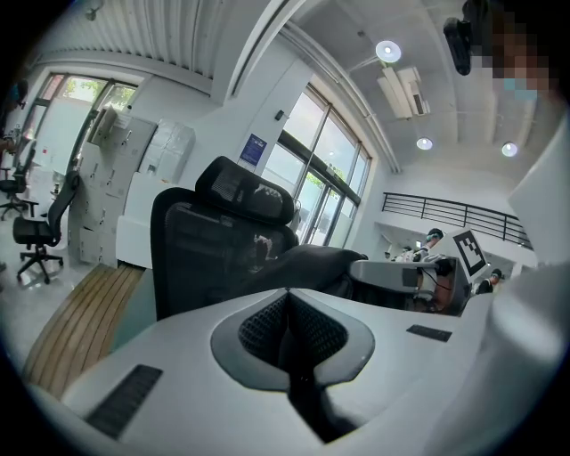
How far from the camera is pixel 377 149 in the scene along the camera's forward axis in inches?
151.12

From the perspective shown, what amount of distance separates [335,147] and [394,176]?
3.286 meters

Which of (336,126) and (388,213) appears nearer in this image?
(336,126)

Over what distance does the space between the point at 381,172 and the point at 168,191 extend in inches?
233.22

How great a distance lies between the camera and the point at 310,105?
2.603 metres

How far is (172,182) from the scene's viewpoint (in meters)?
1.230

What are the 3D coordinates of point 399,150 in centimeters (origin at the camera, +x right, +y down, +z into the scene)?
(442.9, -295.8, 395.1)

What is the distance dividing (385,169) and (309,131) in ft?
12.434

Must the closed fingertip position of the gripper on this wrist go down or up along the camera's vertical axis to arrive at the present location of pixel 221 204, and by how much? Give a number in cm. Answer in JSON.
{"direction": "up", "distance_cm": 11.9}

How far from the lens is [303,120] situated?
102.12 inches

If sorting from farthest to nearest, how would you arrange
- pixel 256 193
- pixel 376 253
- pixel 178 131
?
pixel 376 253 → pixel 178 131 → pixel 256 193

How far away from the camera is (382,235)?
5478mm

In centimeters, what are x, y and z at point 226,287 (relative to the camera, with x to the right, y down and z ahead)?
(-20.3, 21.1, 41.1)

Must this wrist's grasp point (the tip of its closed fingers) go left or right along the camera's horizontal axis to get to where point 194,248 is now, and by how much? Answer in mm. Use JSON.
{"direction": "left", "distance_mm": 277}

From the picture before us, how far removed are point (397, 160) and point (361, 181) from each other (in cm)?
198.5

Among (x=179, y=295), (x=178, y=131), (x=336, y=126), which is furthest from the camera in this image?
(x=336, y=126)

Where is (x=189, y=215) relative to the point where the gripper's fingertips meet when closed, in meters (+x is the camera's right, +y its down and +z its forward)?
(-0.288, -0.083, 0.228)

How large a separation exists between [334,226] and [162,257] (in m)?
3.934

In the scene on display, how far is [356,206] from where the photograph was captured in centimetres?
427.3

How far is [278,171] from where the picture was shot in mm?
2565

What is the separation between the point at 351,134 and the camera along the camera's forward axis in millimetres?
3509

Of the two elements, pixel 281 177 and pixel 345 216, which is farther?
pixel 345 216

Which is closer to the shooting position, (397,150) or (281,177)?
(281,177)

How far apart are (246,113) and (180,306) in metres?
2.473

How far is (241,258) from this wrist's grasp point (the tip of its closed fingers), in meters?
0.385

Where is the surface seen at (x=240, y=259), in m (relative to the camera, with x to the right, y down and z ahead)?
(-0.159, 0.120, 0.449)

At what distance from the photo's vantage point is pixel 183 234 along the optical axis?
0.328 meters
